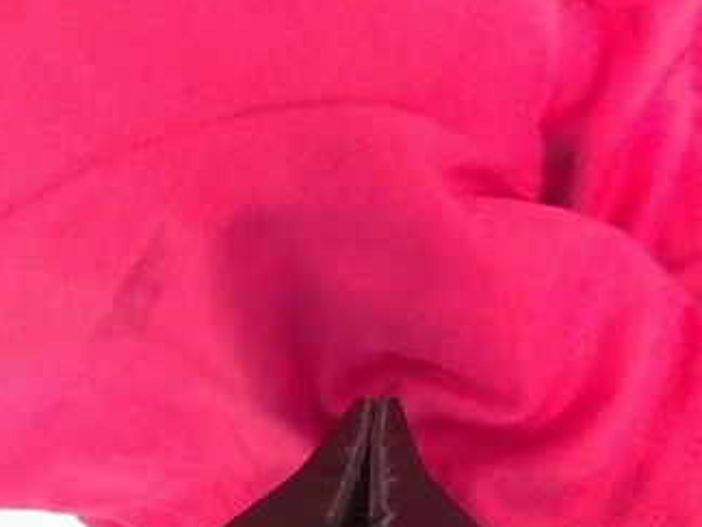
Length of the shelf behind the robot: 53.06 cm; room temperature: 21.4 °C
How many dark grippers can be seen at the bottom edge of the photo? There is one dark gripper at the bottom edge.
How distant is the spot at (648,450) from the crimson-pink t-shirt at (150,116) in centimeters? Somewhere around 11.1 centimetres.
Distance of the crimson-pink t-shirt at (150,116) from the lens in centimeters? Approximately 15.1 centimetres.
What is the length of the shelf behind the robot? 53.06 cm
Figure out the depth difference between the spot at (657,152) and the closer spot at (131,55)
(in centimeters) Something like 6.5 centimetres.
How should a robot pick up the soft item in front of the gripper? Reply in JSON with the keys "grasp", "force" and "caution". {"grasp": "pinch a raised fold between the fingertips", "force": "gentle but firm enough to stop slipping", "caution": "lift slowly so the fabric does not snag or stretch"}
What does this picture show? A rumpled, bright pinkish-red piece of fabric fills most of the view, with the dark tip of a gripper at the bottom and a small white patch in the lower left corner.
